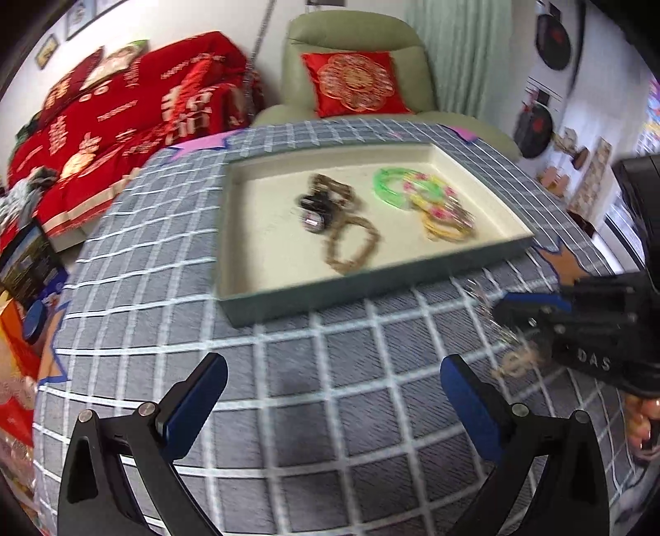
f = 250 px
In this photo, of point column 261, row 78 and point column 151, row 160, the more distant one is point column 261, row 78.
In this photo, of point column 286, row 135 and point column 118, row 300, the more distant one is point column 286, row 135.
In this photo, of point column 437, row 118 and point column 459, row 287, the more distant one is point column 437, row 118.
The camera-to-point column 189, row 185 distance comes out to 11.7 inches.
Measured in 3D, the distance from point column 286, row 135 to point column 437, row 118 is 32.1 inches.
